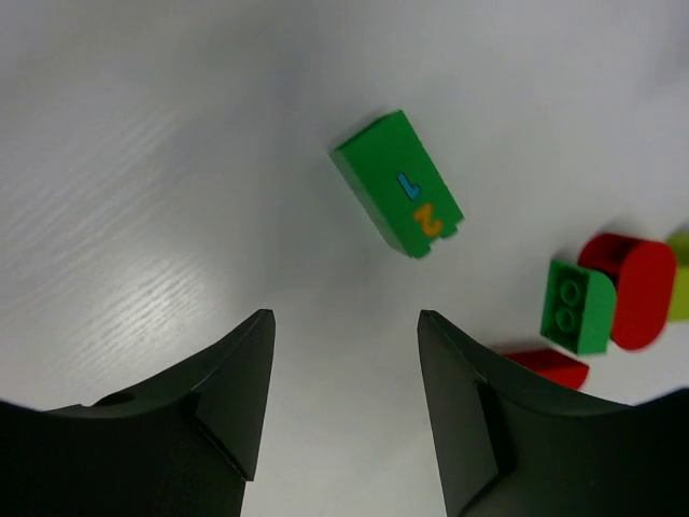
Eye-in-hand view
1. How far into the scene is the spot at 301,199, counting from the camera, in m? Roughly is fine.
around 0.21 m
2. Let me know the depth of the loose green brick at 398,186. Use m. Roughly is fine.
around 0.18 m
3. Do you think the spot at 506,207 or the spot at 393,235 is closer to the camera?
the spot at 393,235
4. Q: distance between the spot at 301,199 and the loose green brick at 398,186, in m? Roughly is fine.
around 0.05 m
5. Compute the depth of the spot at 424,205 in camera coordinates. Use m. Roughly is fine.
around 0.19 m
